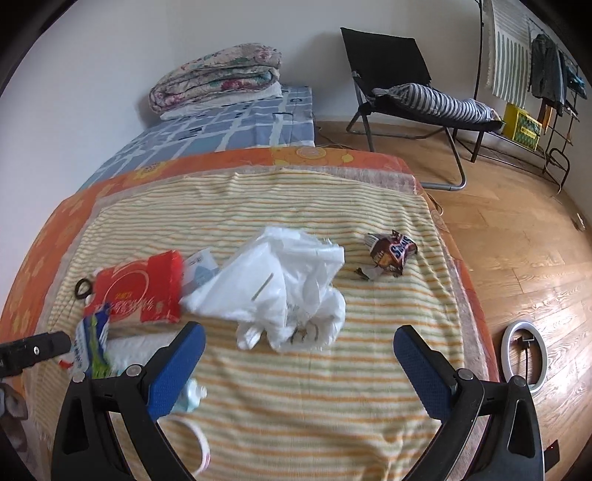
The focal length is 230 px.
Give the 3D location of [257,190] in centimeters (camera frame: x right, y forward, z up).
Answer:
(-6.0, 32.4, 9.9)

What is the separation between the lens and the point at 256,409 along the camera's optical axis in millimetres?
150

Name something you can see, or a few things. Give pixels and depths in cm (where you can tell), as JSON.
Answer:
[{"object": "black chair", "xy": [390, 60]}, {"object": "brown snack wrapper", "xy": [392, 251], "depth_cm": 20.7}, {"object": "ring light", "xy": [525, 355]}, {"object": "folded quilt", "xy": [217, 77], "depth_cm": 83.2}, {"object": "crumpled white plastic bag", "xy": [291, 288], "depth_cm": 14.6}, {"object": "white ring", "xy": [204, 447]}]

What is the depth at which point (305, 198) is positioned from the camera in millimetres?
309

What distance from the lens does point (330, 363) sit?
17.7cm

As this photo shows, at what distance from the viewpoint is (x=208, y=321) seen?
0.656 ft

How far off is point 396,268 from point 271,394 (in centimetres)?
15.8

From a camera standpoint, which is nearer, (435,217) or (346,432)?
(346,432)

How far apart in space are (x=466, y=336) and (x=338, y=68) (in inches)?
66.81

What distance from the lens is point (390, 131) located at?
1.327 m

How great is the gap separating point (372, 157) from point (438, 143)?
1.311 m

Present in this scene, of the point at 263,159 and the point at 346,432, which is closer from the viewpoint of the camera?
the point at 346,432

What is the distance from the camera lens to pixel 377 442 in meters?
0.121

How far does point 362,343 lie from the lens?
186 millimetres

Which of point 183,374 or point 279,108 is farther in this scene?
point 279,108

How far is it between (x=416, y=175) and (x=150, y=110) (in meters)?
1.595

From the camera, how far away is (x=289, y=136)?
540 mm

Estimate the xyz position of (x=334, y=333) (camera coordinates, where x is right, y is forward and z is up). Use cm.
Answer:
(2.8, 16.5, -5.8)
